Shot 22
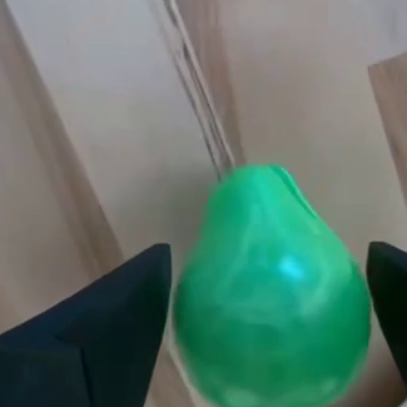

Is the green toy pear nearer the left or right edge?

right

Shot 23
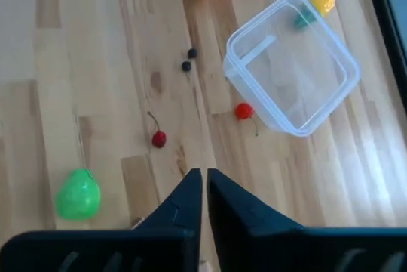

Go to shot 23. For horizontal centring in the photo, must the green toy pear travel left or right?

right

